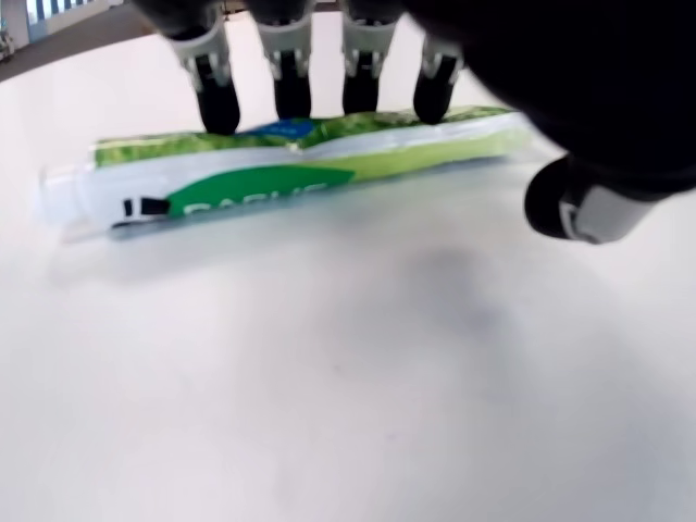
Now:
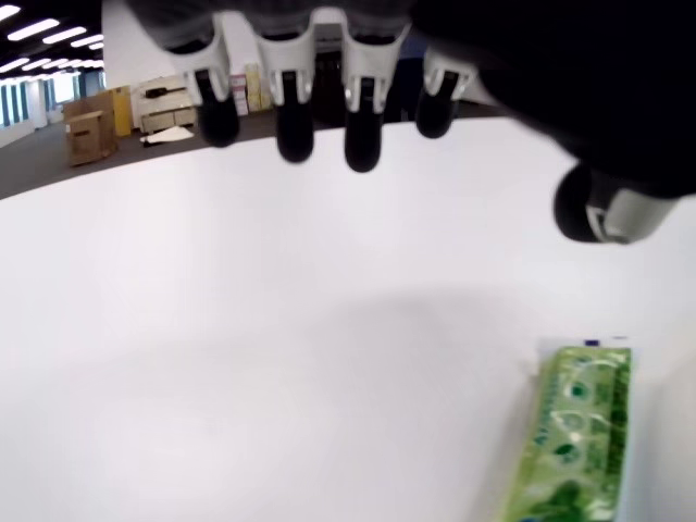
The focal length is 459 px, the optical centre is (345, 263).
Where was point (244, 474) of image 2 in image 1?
out of view
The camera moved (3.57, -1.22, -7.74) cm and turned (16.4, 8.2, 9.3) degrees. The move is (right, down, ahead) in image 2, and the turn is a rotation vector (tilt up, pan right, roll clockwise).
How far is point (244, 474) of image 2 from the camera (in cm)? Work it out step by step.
Match in image 1: out of view, so can't triangulate
Estimated depth ≈ 11.8 cm
